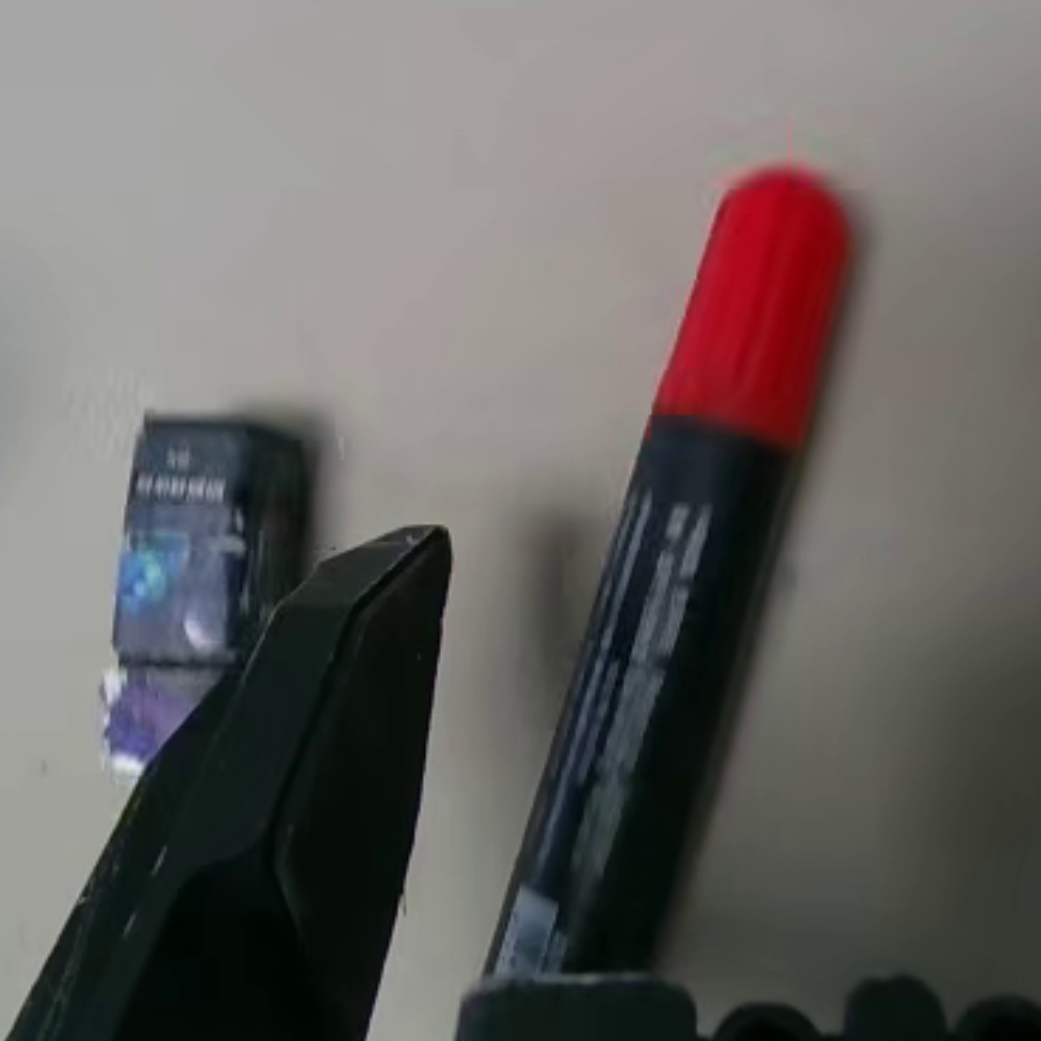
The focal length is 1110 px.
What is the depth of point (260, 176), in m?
0.153
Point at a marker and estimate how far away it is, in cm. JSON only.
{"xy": [706, 534], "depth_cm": 13.1}
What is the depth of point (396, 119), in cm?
15.1
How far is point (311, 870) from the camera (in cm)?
8.1
